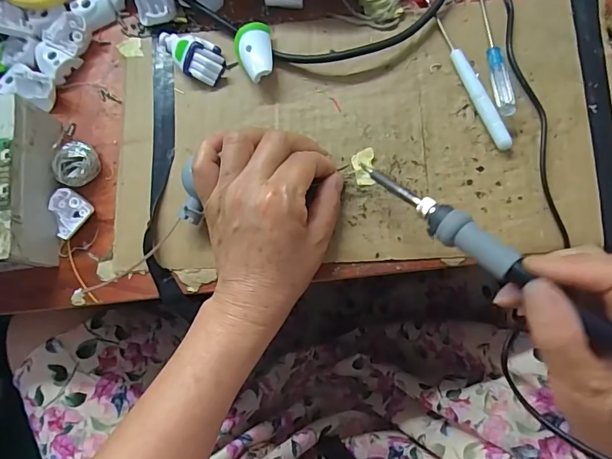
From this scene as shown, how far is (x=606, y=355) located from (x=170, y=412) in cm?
23.1

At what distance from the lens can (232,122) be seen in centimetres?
34.4

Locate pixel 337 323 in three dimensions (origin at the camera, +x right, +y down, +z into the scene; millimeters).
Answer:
(47, 138, 654)

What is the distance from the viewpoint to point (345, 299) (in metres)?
0.66

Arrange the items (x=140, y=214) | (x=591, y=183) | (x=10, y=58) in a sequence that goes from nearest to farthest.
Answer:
(x=591, y=183) → (x=140, y=214) → (x=10, y=58)

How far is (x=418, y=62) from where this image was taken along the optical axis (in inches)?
13.11

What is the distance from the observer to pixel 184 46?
339 millimetres

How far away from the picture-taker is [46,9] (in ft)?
1.22

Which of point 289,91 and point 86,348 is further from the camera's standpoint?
point 86,348

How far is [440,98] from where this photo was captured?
326 millimetres

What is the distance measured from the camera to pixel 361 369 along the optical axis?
50.5 centimetres

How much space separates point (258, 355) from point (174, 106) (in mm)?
204

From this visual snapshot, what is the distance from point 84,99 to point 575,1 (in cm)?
38.8

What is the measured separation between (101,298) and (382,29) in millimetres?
294

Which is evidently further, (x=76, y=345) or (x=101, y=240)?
(x=76, y=345)

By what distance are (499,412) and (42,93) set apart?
45.0 cm

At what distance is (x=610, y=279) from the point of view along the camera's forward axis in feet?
0.67

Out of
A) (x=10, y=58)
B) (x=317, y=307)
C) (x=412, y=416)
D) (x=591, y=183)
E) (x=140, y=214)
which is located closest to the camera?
(x=591, y=183)

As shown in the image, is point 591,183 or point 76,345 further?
point 76,345

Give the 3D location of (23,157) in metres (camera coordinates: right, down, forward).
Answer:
(-0.202, -0.052, 0.319)

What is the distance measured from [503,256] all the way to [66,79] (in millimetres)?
363

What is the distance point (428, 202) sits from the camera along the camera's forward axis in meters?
0.27

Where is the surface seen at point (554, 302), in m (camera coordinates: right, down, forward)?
(0.120, 0.035, 0.215)
